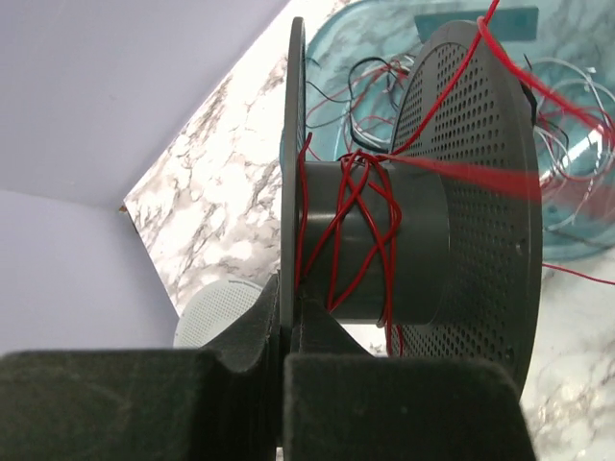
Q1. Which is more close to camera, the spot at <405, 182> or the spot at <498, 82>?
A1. The spot at <498, 82>.

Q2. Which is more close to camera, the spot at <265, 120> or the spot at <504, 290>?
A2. The spot at <504, 290>.

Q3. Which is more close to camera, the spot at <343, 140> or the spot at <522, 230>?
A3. The spot at <522, 230>.

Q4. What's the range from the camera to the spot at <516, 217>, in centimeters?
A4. About 11.0 centimetres.

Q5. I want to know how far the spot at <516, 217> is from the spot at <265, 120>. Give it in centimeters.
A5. About 52.0 centimetres.

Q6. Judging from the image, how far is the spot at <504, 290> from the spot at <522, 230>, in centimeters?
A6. About 2.1 centimetres.

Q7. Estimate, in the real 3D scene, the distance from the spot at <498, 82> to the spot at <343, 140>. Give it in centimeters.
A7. About 39.9 centimetres.

